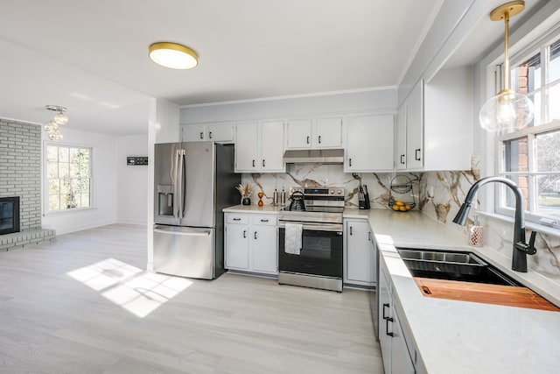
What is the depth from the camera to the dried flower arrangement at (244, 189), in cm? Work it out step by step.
Edge pixels: (235, 187), (254, 187)
True size across the view ≈ 27.8 cm
Size in pixels = 254 - 235 = 19 px
Focal length ≈ 260 px
Distance from the camera = focal length · true size / size in pixels = 260 · 27.8 / 19 = 380.4 cm
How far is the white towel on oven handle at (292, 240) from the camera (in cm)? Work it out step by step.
Edge pixels: (293, 223), (291, 254)
True size across the view ≈ 36.9 cm
Size in pixels = √((293 - 291)² + (254 - 223)²) = 31 px
Distance from the camera = focal length · true size / size in pixels = 260 · 36.9 / 31 = 309.5 cm
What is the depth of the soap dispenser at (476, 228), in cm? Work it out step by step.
Edge pixels: (475, 214), (475, 246)
True size across the view ≈ 19.8 cm
Size in pixels = 246 - 214 = 32 px
Distance from the camera = focal length · true size / size in pixels = 260 · 19.8 / 32 = 160.9 cm
